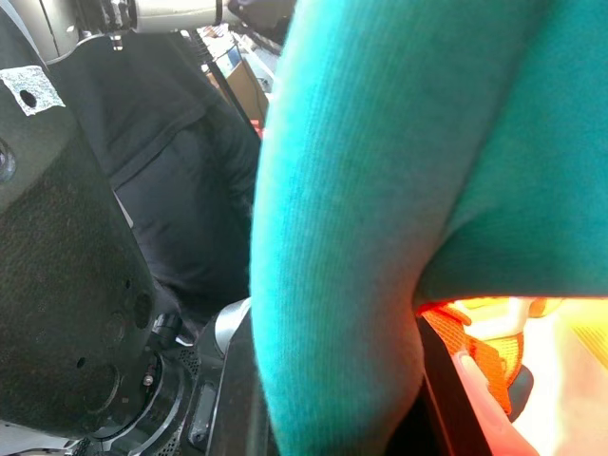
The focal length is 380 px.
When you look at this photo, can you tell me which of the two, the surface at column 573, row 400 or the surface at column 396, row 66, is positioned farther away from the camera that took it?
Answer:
The surface at column 573, row 400
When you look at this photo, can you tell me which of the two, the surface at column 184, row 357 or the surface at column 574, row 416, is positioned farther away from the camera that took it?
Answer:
The surface at column 184, row 357
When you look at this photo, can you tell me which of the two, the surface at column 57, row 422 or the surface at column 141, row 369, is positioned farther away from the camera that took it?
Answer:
The surface at column 141, row 369
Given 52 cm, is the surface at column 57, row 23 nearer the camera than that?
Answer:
Yep
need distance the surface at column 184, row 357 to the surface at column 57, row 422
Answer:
13.4 cm
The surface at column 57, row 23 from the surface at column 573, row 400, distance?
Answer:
41.4 cm
